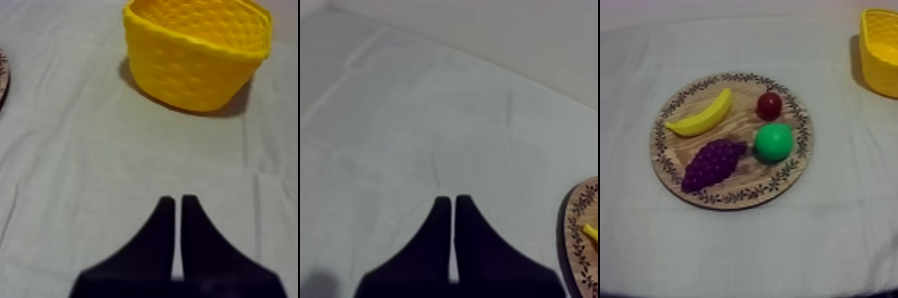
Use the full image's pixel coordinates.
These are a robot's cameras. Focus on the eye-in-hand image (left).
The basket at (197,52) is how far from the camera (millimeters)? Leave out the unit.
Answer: 308
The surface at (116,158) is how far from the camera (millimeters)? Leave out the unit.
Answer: 325
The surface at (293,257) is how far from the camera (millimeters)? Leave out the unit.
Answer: 271
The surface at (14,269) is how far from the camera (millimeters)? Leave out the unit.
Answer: 231
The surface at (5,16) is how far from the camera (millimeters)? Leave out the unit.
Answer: 497
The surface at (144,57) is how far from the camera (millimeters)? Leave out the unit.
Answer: 343
